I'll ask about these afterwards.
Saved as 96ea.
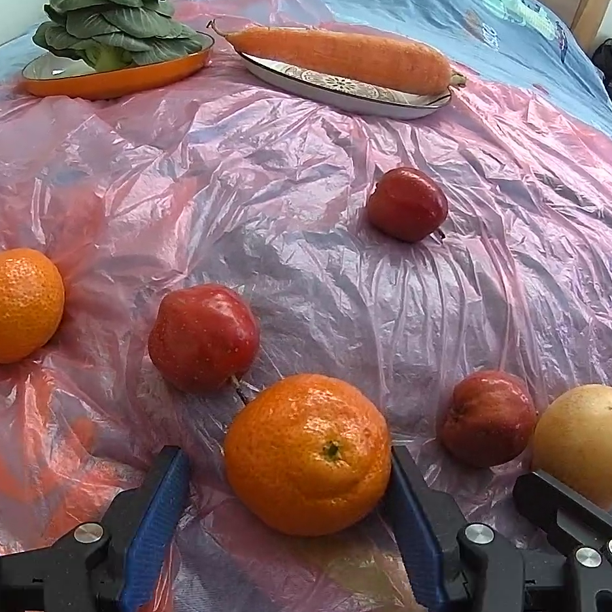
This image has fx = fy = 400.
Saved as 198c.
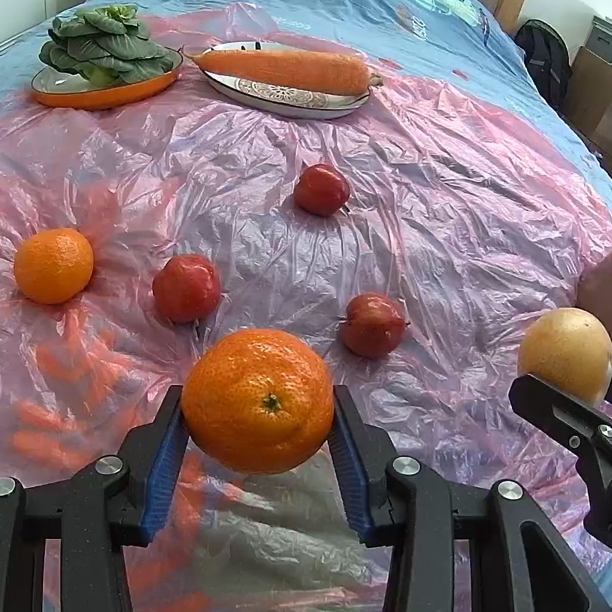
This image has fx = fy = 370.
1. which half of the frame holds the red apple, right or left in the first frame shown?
left
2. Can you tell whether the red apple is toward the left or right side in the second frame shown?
left
